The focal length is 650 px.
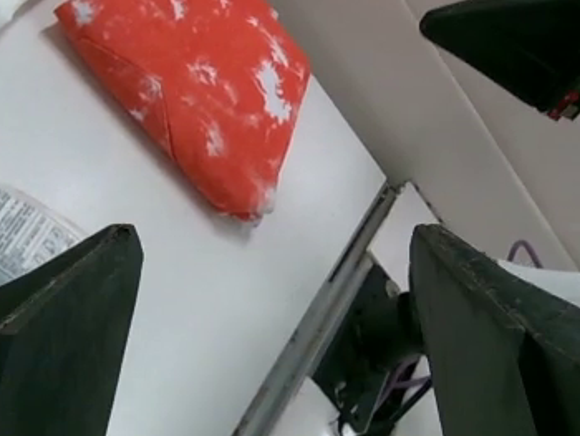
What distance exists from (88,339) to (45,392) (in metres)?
0.019

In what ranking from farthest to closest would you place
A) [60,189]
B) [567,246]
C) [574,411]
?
[567,246] → [60,189] → [574,411]

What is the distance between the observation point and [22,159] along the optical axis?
1.518 ft

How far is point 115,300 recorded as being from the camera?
0.435 feet

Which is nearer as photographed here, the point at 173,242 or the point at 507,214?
the point at 173,242

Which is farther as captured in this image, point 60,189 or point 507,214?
point 507,214

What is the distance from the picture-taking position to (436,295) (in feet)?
0.415

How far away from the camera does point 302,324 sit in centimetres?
61.8

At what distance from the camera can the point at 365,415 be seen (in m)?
0.623

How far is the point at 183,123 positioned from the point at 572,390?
51.2cm

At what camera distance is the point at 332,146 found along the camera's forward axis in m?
0.800

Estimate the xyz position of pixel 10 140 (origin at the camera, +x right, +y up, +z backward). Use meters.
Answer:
(-0.200, 0.056, -0.462)

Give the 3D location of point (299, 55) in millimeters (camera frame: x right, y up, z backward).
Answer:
(10, 185, -725)

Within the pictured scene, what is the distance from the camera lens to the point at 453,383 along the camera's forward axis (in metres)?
0.115

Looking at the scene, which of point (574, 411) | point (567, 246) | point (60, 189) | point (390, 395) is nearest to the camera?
point (574, 411)

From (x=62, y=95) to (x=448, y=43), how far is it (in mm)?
316

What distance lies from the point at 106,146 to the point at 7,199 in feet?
0.453

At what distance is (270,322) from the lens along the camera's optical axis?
1.923 ft

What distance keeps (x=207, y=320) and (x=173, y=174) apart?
0.433 ft

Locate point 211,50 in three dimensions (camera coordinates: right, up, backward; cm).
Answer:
(-7.6, 16.2, -61.7)

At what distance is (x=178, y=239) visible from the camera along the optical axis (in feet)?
1.784

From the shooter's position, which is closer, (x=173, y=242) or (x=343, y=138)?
(x=173, y=242)

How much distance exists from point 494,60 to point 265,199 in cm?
28.4
